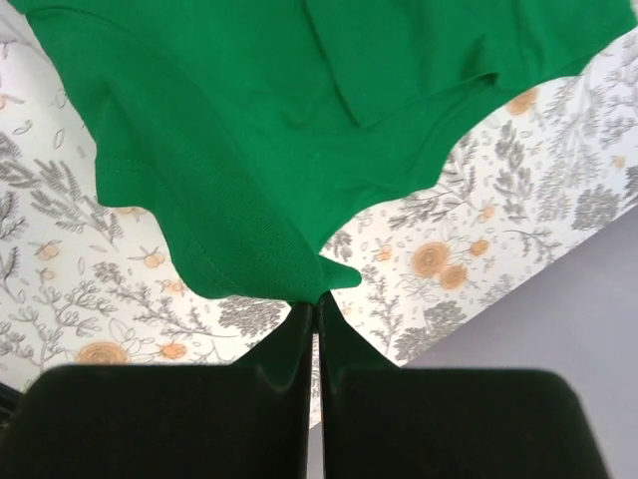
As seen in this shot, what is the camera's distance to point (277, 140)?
271 mm

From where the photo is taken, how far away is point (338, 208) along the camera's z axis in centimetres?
31.3

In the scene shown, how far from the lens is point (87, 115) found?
0.190 meters

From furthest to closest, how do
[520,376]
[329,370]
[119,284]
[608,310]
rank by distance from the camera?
[608,310]
[119,284]
[329,370]
[520,376]

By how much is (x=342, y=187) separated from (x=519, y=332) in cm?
27.9

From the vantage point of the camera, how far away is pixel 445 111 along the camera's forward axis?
299 mm

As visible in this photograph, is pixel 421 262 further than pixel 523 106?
Yes

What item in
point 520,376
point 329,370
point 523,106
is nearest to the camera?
point 520,376

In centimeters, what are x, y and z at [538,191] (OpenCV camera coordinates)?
(21.2, -5.1, 37.6)

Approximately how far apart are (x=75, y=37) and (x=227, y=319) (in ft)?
0.763

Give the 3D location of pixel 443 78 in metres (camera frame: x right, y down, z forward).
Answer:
(0.088, -0.118, 0.277)

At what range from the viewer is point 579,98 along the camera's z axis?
338 mm

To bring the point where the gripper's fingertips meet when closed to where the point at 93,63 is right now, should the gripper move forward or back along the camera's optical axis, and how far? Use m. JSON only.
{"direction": "forward", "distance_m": 0.026}

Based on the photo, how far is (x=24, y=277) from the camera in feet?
0.897

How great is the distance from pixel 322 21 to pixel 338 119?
0.202ft

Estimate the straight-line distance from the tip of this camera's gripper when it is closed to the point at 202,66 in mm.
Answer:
160

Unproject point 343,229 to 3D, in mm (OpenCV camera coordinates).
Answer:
(20, -13, 332)

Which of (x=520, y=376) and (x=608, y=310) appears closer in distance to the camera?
(x=520, y=376)

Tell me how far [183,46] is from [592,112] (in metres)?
0.349

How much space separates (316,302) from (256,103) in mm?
174

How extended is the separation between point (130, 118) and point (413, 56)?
0.187m

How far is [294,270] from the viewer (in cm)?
14.9

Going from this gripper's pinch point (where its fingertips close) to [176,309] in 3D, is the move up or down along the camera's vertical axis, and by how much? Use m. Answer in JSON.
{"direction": "down", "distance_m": 0.035}

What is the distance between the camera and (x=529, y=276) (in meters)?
0.433

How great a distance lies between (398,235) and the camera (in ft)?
1.155

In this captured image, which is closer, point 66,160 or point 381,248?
point 66,160

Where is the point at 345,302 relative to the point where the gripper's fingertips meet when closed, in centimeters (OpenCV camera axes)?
(2.6, 3.7, 22.2)
